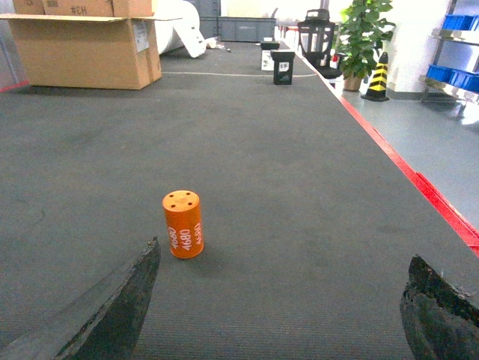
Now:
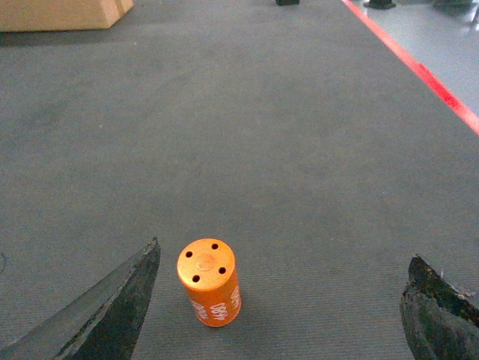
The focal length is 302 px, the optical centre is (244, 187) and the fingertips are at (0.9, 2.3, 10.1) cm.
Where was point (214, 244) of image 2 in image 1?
[188, 192]
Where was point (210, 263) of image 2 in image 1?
[183, 200]
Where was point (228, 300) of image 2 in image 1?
[192, 230]
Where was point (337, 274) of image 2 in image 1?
[274, 238]
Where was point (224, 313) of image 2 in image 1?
[189, 242]
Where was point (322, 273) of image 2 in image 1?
[263, 237]
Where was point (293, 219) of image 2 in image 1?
[251, 207]
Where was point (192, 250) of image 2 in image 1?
[174, 194]
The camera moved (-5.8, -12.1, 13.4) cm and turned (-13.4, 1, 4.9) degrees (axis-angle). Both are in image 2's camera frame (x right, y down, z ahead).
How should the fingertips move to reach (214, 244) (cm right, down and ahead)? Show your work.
Same point in image 1: (188, 192)
Lens distortion: small
Corrected for the turn = (188, 192) rotated by (13.4, -1, -4.9) degrees = (179, 125)
Shift in y = 125 - 244 = -119 px
Pixels from centre = 125 - 187 = -62 px
Depth = (focal length · move down - pixels from centre · move ahead) / shift = (302 · (-12.1) - (-62) · 13.4) / (-119) = (-3654.2 - (-830.8)) / (-119) = -2823.4 / (-119) = 23.7 cm
Right of the camera = (x - centre x) · depth / focal length = (214 - 244) · 23.7 / 302 = -2.4 cm
Down from the camera = (y - centre y) · depth / focal length = (244 - 187) · 23.7 / 302 = 4.5 cm
From the fingertips = (right, down, depth) - fingertips = (-2.4, 4.5, 23.7) - (0.9, 2.3, 10.1) = (-3.3, 2.2, 13.6) cm
If I closed now, would that point be between the fingertips? no
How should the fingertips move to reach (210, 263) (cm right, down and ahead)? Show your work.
Same point in image 1: (183, 200)
Lens distortion: small
Corrected for the turn = (183, 200) rotated by (13.4, -1, -4.9) degrees = (175, 134)
Shift in y = 134 - 263 = -129 px
Pixels from centre = 134 - 187 = -53 px
Depth = (focal length · move down - pixels from centre · move ahead) / shift = (302 · (-12.1) - (-53) · 13.4) / (-129) = (-3654.2 - (-710.2)) / (-129) = -2944 / (-129) = 22.8 cm
Right of the camera = (x - centre x) · depth / focal length = (210 - 244) · 22.8 / 302 = -2.6 cm
Down from the camera = (y - centre y) · depth / focal length = (263 - 187) · 22.8 / 302 = 5.7 cm
From the fingertips = (right, down, depth) - fingertips = (-2.6, 5.7, 22.8) - (0.9, 2.3, 10.1) = (-3.5, 3.4, 12.7) cm
If I closed now, would that point be between the fingertips? no
